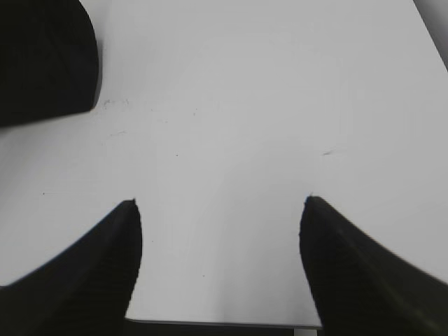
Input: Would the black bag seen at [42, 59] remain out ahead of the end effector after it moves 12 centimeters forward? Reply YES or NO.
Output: YES
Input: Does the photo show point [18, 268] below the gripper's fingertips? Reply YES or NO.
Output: YES
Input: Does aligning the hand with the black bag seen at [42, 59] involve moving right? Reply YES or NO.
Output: NO
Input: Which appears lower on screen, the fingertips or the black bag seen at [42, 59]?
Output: the fingertips
